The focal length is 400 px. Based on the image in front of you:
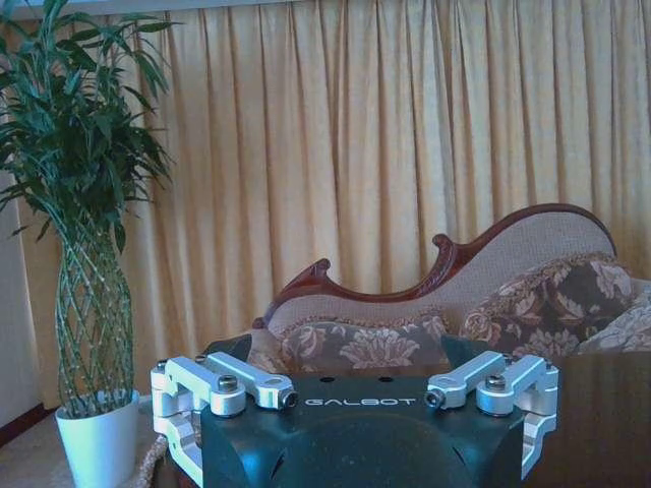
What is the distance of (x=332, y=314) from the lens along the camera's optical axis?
1.732 meters

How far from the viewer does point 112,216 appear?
1.720 m

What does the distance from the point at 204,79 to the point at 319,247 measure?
1183 mm

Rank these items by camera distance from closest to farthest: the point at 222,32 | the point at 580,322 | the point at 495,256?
the point at 580,322
the point at 495,256
the point at 222,32

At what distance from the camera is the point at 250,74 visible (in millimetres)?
2317

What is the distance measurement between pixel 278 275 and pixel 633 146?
7.349ft

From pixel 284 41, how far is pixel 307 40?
5.36 inches

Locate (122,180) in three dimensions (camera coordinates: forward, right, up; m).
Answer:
(1.795, -0.922, 0.311)

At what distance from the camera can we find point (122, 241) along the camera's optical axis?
188.9 cm

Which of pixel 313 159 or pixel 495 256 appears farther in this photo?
pixel 313 159

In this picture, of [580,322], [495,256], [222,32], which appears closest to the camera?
[580,322]

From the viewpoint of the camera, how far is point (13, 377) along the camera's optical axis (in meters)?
2.227

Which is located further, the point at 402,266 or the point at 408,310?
the point at 402,266

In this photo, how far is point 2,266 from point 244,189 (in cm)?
139.7

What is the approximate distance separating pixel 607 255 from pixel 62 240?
2257 millimetres

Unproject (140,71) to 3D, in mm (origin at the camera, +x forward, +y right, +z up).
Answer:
(2310, -1083, 1033)

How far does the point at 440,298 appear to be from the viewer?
5.956ft

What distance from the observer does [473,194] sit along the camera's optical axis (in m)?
2.377

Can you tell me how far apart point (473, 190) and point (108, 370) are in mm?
2147

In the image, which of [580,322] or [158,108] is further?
[158,108]

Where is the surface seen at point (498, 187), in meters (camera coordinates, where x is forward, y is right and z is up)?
(2.389, 1.026, 0.370)

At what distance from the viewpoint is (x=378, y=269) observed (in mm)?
2383

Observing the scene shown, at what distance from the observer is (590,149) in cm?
234.5
